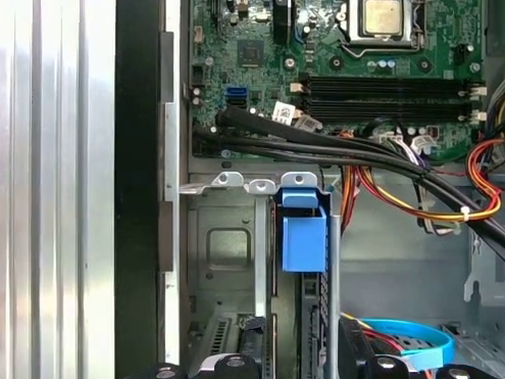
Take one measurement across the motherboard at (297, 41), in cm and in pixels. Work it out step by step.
Actual size ≈ 24.1 cm
Endpoints: (193, 41), (481, 41)
Size in the image = 481 - 193 = 288 px
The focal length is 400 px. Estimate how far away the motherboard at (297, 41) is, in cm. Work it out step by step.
Depth = focal length · actual size / size in the image = 400 · 24.1 / 288 = 33.5 cm
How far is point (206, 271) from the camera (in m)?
0.34
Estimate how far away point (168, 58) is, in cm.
18.0
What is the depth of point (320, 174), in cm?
28.8
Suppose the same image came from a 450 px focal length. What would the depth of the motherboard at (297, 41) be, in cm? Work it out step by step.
Depth = focal length · actual size / size in the image = 450 · 24.1 / 288 = 37.7 cm
